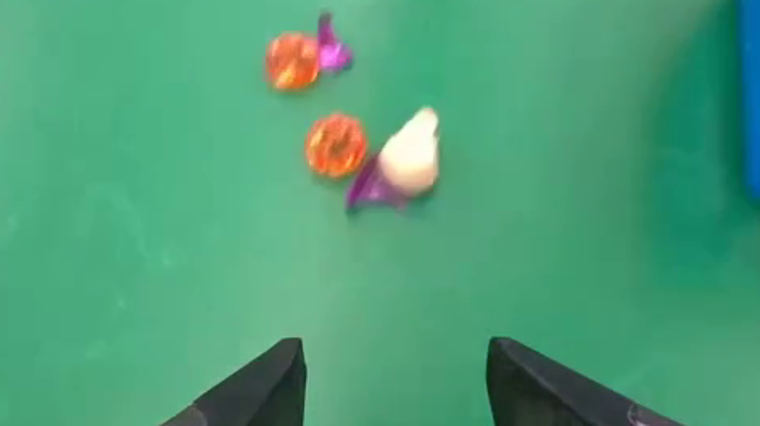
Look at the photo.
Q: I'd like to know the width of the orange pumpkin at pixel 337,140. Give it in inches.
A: around 0.9 in
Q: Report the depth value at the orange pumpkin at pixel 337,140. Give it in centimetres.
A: around 20.3 cm
